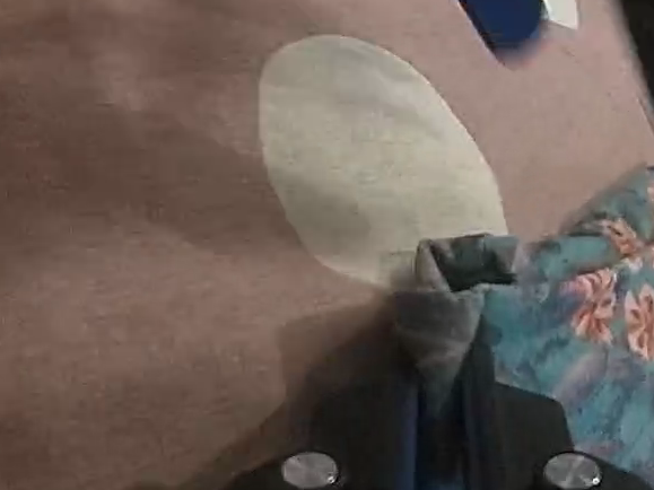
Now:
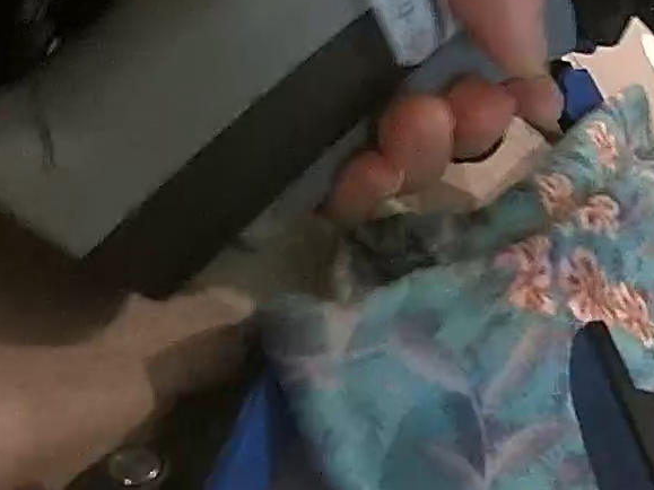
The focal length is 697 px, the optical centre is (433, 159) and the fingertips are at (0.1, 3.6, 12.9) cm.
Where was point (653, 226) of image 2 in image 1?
out of view
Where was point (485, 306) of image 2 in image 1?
[546, 328]
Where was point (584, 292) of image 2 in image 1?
[643, 328]
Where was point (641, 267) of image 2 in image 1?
out of view
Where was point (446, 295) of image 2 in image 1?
[512, 312]
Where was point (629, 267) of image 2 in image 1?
out of view
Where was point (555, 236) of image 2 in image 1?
[623, 271]
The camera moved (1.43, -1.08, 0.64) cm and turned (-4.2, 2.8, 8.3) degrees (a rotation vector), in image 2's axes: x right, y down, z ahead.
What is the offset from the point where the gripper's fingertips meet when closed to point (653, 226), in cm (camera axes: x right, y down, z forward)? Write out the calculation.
Match in image 1: out of view, so can't triangulate
Depth: about 19.0 cm
Right of the camera: about 6.2 cm
Down from the camera: about 1.9 cm
From the fingertips = (right, down, depth) - fingertips = (6.2, 1.9, 19.0) - (0.1, 3.6, 12.9) = (6.1, -1.7, 6.1) cm
Would closing now pinch that exact spot? no
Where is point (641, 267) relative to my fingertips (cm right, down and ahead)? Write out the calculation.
Match in image 1: out of view, so can't triangulate
Depth: about 17.3 cm
Right of the camera: about 5.4 cm
Down from the camera: about 2.8 cm
From the fingertips = (right, down, depth) - fingertips = (5.4, 2.8, 17.3) - (0.1, 3.6, 12.9) = (5.3, -0.8, 4.4) cm
Would closing now pinch that exact spot? no
